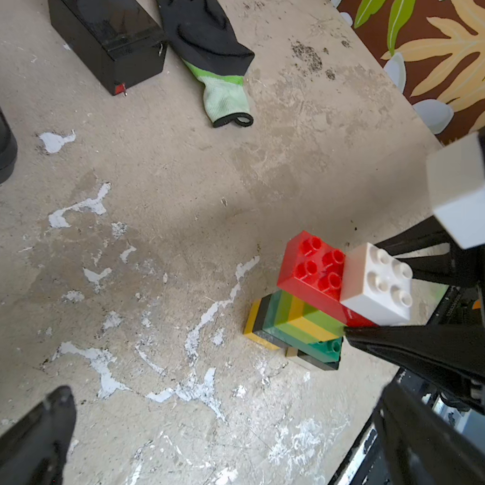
How big a vertical shift, in the tool frame, aims the gripper at the small plain black box located at (108, 29), in inches?

Up 4 in

Approach-axis distance from fingertips to the small plain black box located at (108, 29), please. In inches, please.

Roughly 11 in

Does the end effector need a leftward or rightward shift to align with the small plain black box located at (108, 29)?

Left

